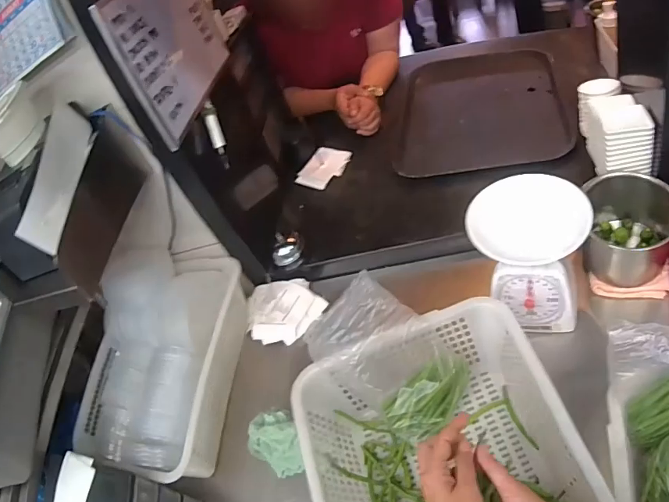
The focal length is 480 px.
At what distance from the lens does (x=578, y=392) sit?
60.6 cm

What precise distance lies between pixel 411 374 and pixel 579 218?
29.7 cm

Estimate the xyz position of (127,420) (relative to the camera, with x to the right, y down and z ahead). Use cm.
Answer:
(-36.0, 26.4, 71.0)

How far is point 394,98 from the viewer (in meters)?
1.105

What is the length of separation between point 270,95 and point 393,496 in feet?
2.979

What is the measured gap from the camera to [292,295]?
820 mm

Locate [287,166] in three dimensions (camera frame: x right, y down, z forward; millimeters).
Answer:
(-104, -177, 1018)

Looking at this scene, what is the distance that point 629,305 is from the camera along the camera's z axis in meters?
0.671

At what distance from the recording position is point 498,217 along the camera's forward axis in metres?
0.578

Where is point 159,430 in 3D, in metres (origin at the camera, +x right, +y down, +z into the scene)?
(-0.284, 0.261, 0.670)

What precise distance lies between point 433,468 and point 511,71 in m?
0.939

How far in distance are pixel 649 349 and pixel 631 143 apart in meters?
0.360

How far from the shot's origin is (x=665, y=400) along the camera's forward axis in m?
0.398

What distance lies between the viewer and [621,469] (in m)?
0.393

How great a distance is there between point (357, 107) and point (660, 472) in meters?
0.872

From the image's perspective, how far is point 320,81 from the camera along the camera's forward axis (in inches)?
47.12

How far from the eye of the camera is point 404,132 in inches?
38.32
